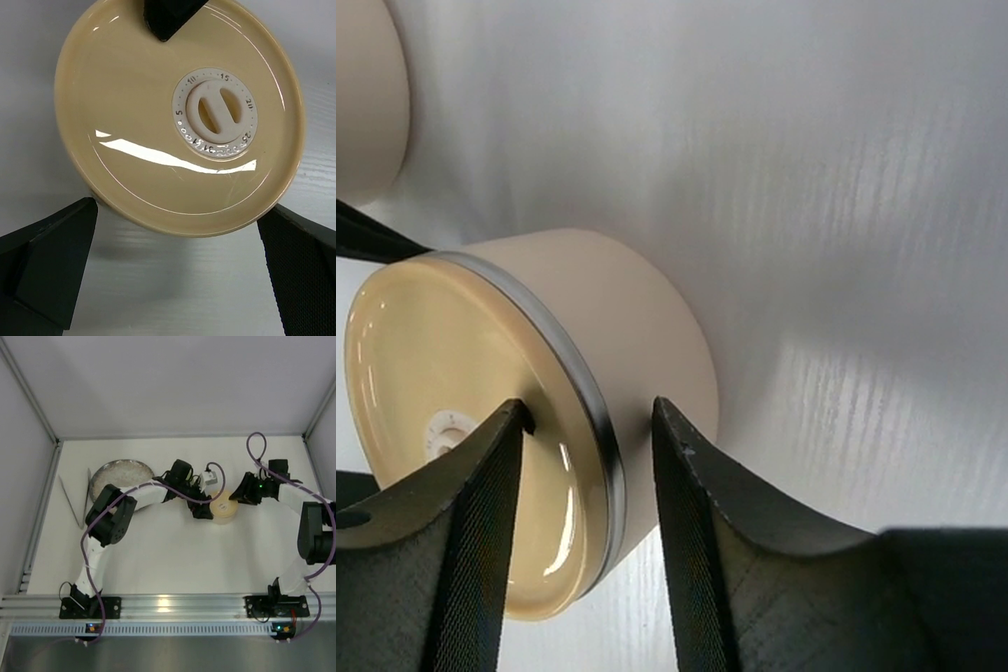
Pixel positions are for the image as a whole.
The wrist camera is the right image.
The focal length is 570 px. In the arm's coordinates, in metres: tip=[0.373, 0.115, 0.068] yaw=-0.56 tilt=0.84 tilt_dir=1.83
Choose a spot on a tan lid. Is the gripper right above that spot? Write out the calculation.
Tan lid: at (428, 398)
Spot straight below the gripper: (587, 407)
Gap right in the image ≈ -0.054 m
Gap up in the image ≈ -0.010 m
Image right, in the arm's axes = (cos(yaw), sin(yaw)) = (cos(-0.56), sin(-0.56)) = (0.847, -0.531)
Image up, in the arm's axes = (-sin(yaw), cos(yaw)) = (0.531, 0.847)
Move = gap right · image right + gap up · image up = -0.054 · (0.847, -0.531) + (-0.010) · (0.531, 0.847) = (-0.051, 0.020) m
Goal = tip + move = (0.373, 0.115) + (-0.051, 0.020) = (0.322, 0.135) m
Length of the move = √((-0.051)² + 0.020²) = 0.055 m
Lined up (within 0.02 m)? 0.055 ≥ 0.02, so no
